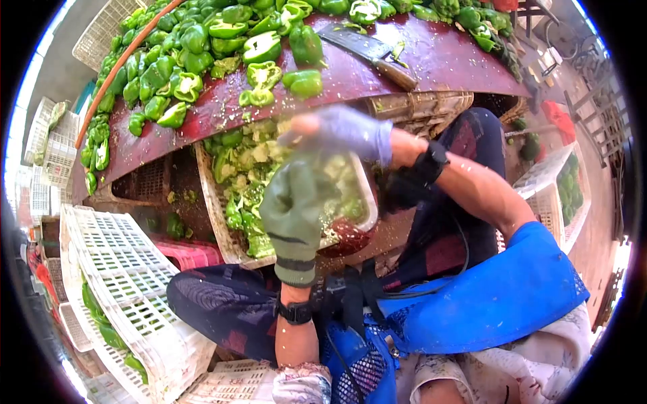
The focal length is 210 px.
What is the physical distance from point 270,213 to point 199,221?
2.286ft

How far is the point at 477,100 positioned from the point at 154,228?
1.618m

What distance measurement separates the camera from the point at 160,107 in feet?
1.253

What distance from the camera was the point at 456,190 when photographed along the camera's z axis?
0.772ft

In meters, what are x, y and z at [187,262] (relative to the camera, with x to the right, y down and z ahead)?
(-0.369, 0.202, 0.456)

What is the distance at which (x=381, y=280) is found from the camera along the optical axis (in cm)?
32.2

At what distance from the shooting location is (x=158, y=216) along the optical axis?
0.739 meters

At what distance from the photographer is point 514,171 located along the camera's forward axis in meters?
0.673

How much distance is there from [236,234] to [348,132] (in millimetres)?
422

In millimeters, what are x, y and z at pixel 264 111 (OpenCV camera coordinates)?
(-112, -153, 376)

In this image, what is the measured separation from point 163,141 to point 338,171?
43.9 cm

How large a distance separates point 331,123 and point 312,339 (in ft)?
0.950

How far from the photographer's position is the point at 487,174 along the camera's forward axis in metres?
0.209

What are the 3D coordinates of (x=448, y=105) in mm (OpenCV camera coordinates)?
(306, -203, 401)

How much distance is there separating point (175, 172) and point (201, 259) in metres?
0.479

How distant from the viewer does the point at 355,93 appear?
1.191ft

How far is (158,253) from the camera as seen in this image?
0.428m

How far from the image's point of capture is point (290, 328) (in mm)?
223
